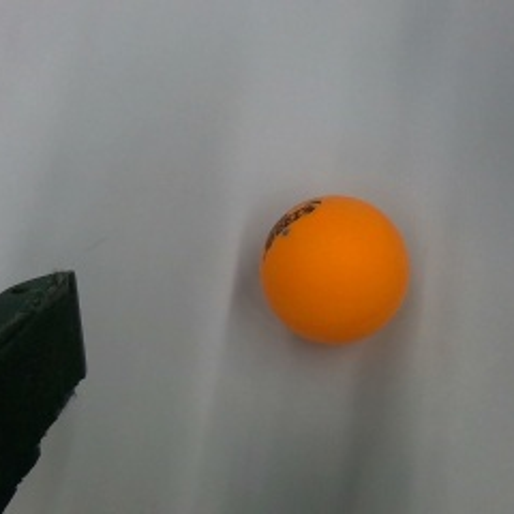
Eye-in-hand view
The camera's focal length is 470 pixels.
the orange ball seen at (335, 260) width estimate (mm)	37
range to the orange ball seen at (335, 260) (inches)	4.4
